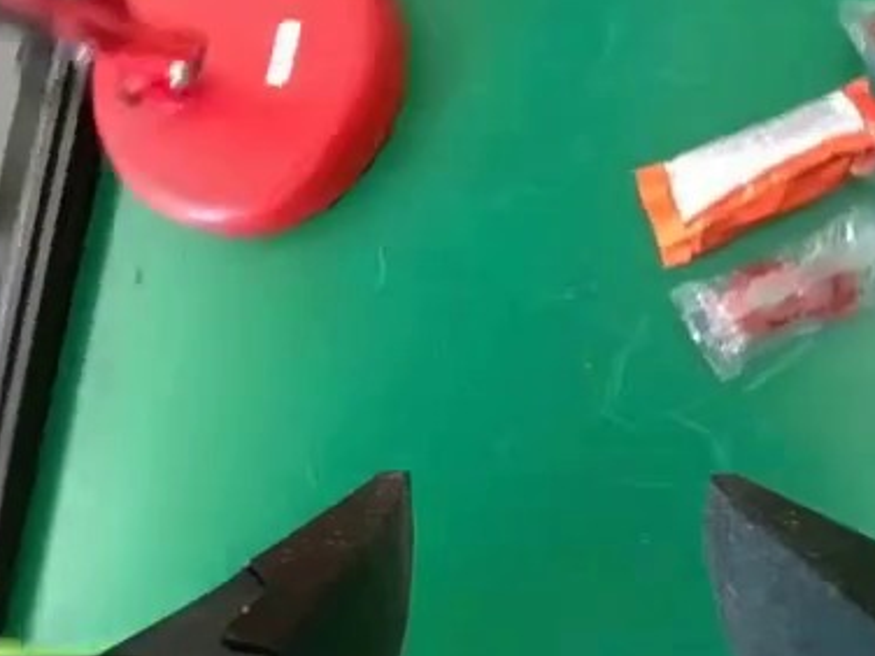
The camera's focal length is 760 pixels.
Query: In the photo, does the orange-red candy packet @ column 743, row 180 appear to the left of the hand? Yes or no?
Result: No
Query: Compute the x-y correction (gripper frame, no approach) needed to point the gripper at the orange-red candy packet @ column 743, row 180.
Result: Shift 7.8 cm right and 2.9 cm up.
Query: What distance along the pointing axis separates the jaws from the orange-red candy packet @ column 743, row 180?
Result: 17.8 cm in the pointing direction.
